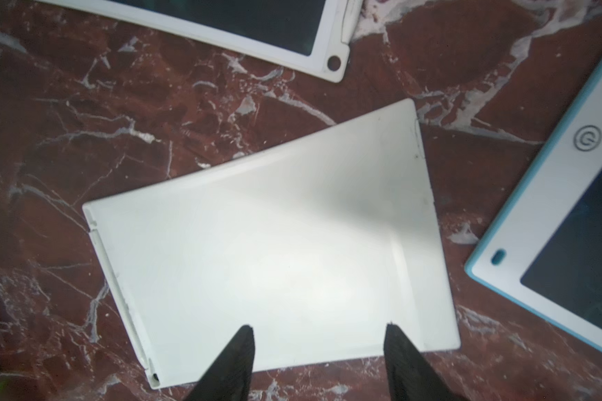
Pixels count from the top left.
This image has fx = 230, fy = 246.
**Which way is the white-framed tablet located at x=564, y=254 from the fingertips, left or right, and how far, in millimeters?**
Looks like 145 mm right.

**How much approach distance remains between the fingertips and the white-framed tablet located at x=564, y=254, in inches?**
Around 1.9 in forward.

